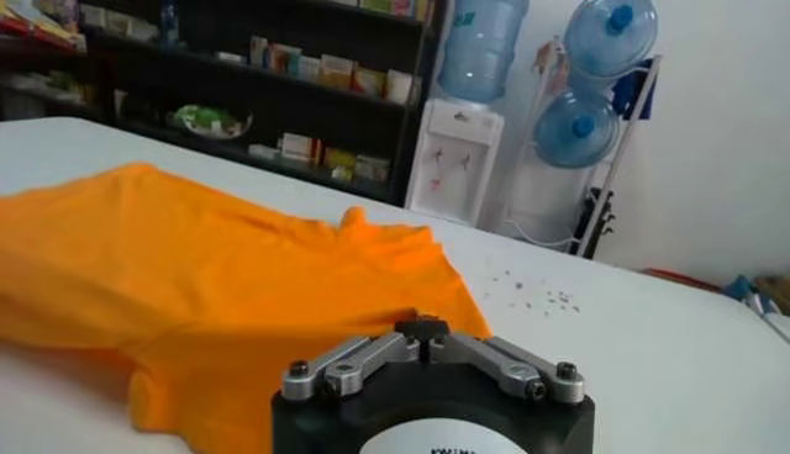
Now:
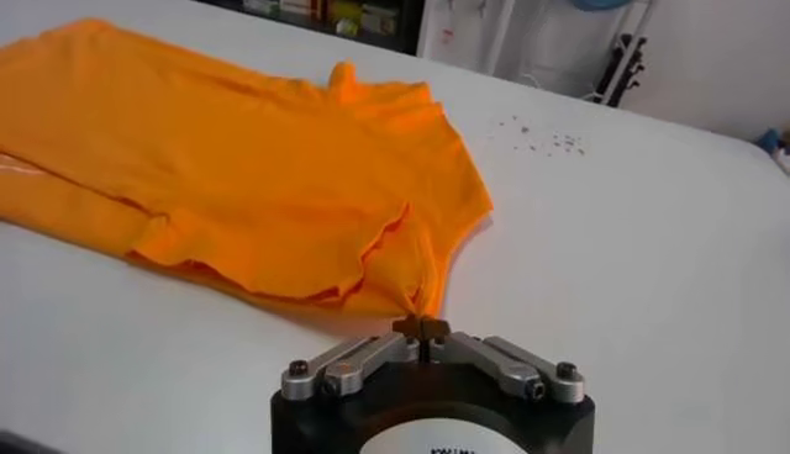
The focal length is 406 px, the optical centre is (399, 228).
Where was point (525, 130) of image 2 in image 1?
[519, 286]
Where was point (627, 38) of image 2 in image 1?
[597, 191]
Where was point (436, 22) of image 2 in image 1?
[424, 173]
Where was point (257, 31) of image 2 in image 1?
[263, 183]
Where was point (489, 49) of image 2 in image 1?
[473, 198]
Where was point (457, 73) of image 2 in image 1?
[449, 227]
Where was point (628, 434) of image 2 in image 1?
out of view
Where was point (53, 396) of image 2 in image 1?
out of view
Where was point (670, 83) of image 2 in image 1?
[641, 231]
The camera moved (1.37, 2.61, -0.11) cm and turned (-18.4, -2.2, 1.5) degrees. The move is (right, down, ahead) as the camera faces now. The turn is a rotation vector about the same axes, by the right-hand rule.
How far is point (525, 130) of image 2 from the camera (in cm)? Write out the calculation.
Same point in image 1: (519, 286)
Lens distortion: small
Without the rotation = (519, 286) rotated by (18.4, 2.2, -1.5) degrees = (537, 151)
Parallax in y = 151 − 130 = 21 px
Pixels from centre = 151 − 228 = -77 px
Depth = (focal length × move down − pixels from centre × move ahead) / parallax = (406 × 2.61 − (-77) × (-0.11)) / 21 = (1059.66 − 8.47) / 21 = 1051.19 / 21 = 50.1 cm
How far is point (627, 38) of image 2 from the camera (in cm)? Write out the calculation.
Same point in image 1: (597, 191)
Lens distortion: small
Without the rotation = (597, 191) rotated by (18.4, 2.2, -1.5) degrees = (633, 42)
Parallax in x = 633 − 627 = 6 px, too small to triangulate
Depth by eye ≈ 156.2 cm
